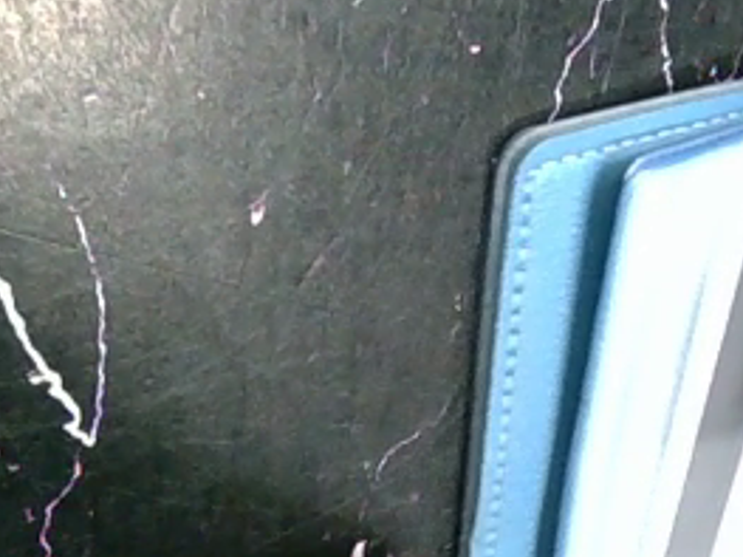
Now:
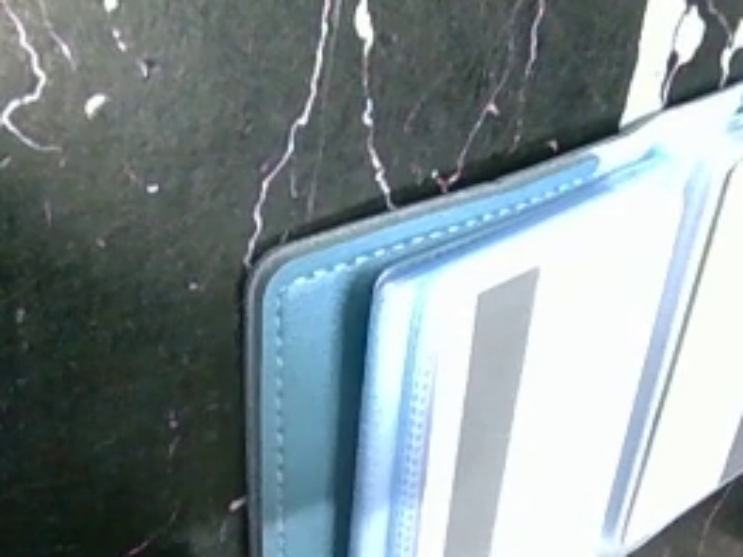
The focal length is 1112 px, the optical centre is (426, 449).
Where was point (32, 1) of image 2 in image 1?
out of view
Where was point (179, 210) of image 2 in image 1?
[493, 76]
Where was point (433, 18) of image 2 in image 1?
out of view
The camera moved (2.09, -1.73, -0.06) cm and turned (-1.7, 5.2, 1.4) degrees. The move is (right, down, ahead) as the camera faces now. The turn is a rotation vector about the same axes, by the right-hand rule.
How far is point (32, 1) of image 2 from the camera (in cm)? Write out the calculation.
Same point in image 1: out of view, so can't triangulate
Estimated depth ≈ 9.1 cm
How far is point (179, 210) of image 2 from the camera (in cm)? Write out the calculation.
Same point in image 1: (493, 76)
Lens distortion: small
With the camera's turn undone = (493, 76) rotated by (1.7, -5.2, -1.4) degrees = (383, 39)
Shift in x = 383 - 179 = 204 px
Pixels from centre = 383 - 426 = -43 px
Depth = (focal length * move right - pixels from centre * move ahead) / shift = (1112 * 2.09 - (-43) * (-0.06)) / 204 = (2324.08 - 2.58) / 204 = 2321.5 / 204 = 11.4 cm
